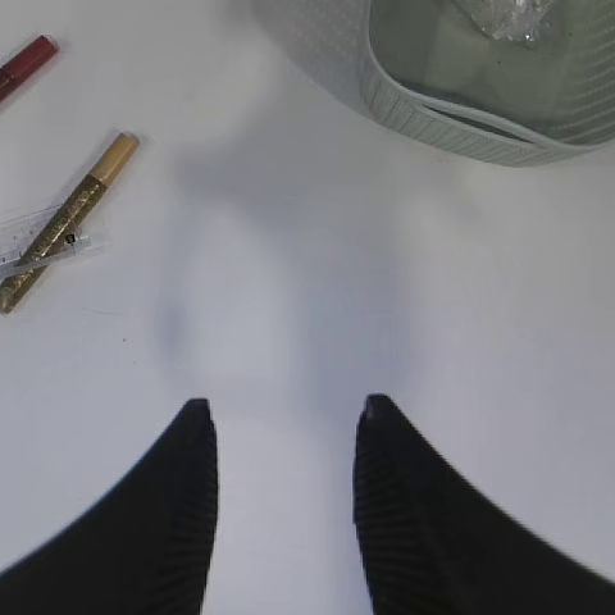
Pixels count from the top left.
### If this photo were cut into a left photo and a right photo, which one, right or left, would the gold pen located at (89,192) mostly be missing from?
Right.

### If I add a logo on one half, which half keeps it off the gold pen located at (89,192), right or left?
Right.

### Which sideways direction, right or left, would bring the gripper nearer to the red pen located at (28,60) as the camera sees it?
Left.

